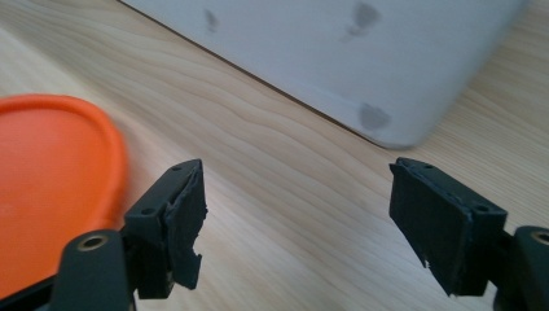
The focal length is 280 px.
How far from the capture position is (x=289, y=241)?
0.489 feet

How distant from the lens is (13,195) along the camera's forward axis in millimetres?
160

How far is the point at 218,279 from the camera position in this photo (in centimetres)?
14.0

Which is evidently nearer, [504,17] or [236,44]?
[504,17]

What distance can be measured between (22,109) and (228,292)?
18.1cm

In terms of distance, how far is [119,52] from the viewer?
0.238 m

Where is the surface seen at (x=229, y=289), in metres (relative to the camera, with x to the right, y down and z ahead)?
(-0.022, 0.066, 0.137)

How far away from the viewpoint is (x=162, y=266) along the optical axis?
67 millimetres

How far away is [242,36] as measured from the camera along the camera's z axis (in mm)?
188

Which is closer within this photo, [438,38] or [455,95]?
[438,38]

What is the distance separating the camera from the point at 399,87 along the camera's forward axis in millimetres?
141

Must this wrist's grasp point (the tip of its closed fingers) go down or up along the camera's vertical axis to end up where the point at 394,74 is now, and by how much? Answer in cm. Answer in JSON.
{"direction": "up", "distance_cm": 4.6}

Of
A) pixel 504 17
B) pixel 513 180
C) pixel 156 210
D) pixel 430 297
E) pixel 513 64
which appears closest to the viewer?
pixel 156 210

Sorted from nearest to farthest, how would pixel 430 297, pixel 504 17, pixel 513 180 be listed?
pixel 504 17 → pixel 430 297 → pixel 513 180

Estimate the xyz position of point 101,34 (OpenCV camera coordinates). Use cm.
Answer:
(-15.6, -10.9, 25.3)

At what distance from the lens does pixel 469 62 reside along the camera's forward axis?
0.391 feet

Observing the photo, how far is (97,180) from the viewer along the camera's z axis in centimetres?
16.3

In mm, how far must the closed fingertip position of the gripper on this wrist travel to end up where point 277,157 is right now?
66

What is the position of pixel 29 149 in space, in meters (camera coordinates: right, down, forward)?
(-0.153, -0.003, 0.175)

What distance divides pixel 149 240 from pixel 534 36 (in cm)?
32.3

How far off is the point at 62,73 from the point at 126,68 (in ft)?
0.165

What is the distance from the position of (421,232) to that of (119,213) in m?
0.144

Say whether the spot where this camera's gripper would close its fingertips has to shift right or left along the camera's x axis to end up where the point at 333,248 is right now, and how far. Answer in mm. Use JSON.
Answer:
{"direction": "right", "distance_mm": 22}

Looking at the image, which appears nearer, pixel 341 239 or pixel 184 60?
pixel 341 239

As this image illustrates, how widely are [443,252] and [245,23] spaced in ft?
0.537

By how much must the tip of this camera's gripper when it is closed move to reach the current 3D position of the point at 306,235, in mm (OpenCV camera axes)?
(8, 36, 38)

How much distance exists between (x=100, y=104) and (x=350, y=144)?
18.1cm
